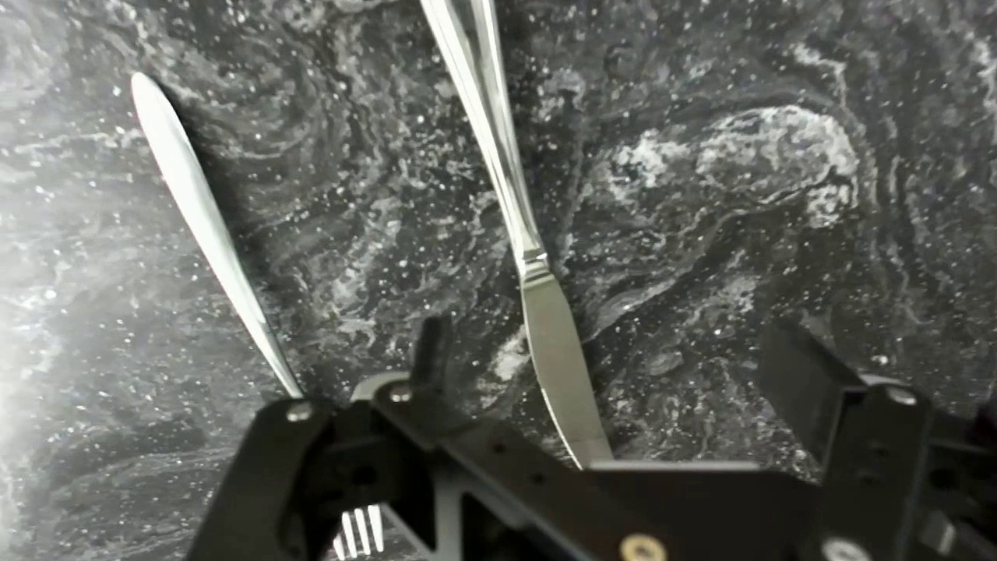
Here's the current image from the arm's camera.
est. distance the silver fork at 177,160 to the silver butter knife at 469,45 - 10.2 centimetres
